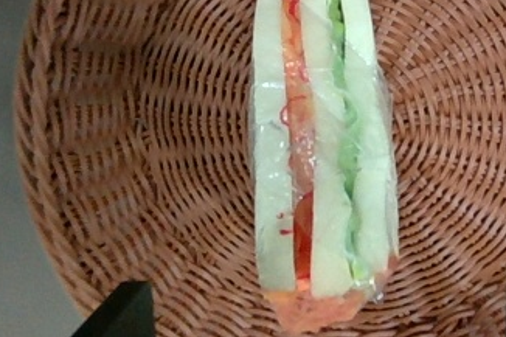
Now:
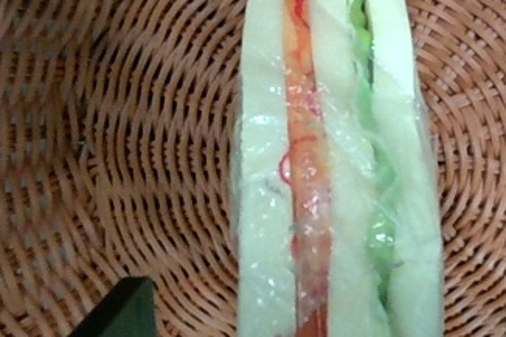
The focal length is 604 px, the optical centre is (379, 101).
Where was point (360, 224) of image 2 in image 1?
[334, 146]
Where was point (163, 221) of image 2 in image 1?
[201, 175]
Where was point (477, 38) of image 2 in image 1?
[427, 25]
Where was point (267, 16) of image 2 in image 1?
[270, 15]
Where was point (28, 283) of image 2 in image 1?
[105, 222]
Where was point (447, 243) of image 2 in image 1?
[414, 181]
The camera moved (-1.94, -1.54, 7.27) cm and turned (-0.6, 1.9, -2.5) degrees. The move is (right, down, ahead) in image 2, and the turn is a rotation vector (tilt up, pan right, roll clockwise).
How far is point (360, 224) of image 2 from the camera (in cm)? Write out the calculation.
In image 1: (334, 146)
Lens distortion: small
Without the rotation = (334, 146) rotated by (0.6, -1.9, 2.5) degrees = (312, 137)
Disparity in y = 137 - 224 = -87 px
Pixels from centre = 137 - 101 = 36 px
Depth = (focal length * move down - pixels from centre * move ahead) / disparity = (604 * (-1.54) - 36 * 7.27) / (-87) = (-930.16 - 261.72) / (-87) = -1191.88 / (-87) = 13.7 cm
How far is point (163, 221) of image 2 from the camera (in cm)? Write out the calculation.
In image 1: (201, 175)
Lens distortion: small
Without the rotation = (201, 175) rotated by (0.6, -1.9, 2.5) degrees = (176, 161)
Disparity in y = 161 - 221 = -60 px
Pixels from centre = 161 - 101 = 60 px
Depth = (focal length * move down - pixels from centre * move ahead) / disparity = (604 * (-1.54) - 60 * 7.27) / (-60) = (-930.16 - 436.2) / (-60) = -1366.36 / (-60) = 22.8 cm
